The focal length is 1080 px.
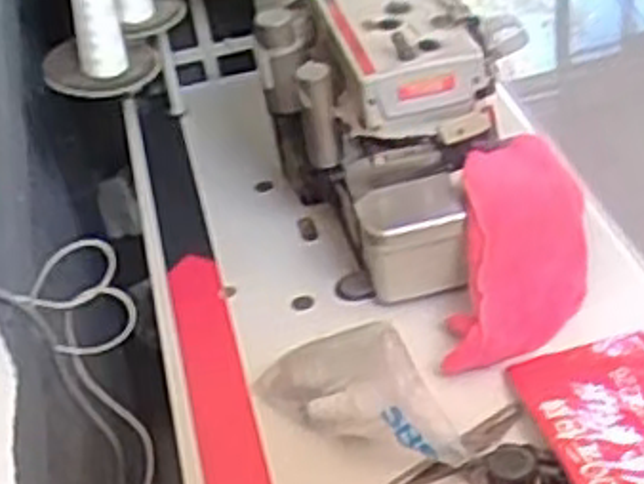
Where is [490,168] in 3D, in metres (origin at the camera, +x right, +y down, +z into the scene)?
(0.179, -0.078, 1.141)

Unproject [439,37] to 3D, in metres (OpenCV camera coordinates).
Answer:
(0.123, -0.215, 1.139)

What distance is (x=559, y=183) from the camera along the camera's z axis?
1.14 meters

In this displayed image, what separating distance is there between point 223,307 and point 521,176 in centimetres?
36.3

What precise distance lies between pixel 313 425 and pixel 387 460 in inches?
3.28

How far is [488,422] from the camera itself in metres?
1.00

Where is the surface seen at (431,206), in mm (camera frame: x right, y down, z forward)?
(120, -39, 1181)

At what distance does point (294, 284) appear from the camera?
3.988 feet

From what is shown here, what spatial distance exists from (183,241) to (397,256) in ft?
2.21

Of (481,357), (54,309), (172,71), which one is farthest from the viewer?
(172,71)

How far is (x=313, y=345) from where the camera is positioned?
108.2cm

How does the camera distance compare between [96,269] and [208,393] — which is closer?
[96,269]

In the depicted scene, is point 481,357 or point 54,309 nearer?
point 54,309

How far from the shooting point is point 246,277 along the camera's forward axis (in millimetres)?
1230

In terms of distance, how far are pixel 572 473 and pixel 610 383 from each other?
138 millimetres

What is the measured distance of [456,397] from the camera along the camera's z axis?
1.03 metres

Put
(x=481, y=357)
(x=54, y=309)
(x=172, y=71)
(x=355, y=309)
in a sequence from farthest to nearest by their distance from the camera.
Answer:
(x=172, y=71)
(x=355, y=309)
(x=481, y=357)
(x=54, y=309)

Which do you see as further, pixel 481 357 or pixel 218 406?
pixel 218 406

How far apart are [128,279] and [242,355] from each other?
82.4 cm

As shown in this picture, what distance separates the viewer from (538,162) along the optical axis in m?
1.17

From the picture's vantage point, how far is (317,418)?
1025mm

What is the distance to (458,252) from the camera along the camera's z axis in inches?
44.59

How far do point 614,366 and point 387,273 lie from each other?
253 mm
